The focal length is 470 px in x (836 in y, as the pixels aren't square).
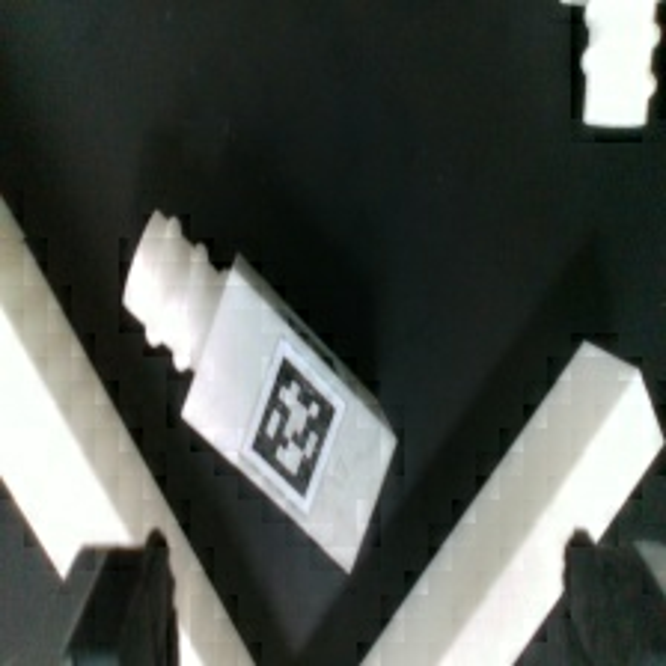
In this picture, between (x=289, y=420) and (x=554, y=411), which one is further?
(x=554, y=411)

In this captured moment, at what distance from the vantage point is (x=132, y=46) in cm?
16.0

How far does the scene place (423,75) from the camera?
17.5 cm

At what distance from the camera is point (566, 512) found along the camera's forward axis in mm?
168

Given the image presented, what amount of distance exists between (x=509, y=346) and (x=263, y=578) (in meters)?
0.112

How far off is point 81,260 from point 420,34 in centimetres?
12.9

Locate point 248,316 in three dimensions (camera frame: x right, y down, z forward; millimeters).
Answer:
(-28, -2, 145)

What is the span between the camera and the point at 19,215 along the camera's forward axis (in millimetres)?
160

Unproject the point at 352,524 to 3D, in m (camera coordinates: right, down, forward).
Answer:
(0.005, 0.037, 0.156)

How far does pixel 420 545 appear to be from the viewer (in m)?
0.195

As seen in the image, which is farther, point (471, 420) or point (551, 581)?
point (471, 420)

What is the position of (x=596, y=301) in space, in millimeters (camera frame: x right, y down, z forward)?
(107, -6, 196)

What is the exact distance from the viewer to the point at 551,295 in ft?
0.631

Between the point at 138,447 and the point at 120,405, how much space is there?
0.42 inches

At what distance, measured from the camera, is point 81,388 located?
0.495 feet

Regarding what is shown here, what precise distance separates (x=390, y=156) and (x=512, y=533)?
90 mm

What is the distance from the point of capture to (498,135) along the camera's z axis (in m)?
0.182

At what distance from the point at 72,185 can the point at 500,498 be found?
169 millimetres

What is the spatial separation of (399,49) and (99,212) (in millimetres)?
111

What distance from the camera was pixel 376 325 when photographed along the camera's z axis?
0.182 metres

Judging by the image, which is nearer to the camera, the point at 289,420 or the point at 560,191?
the point at 289,420
